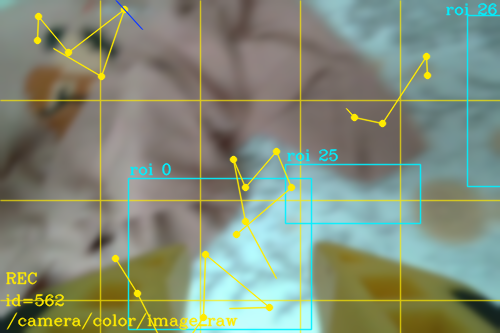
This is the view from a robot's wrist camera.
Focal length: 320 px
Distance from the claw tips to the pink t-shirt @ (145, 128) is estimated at 5.2 in.
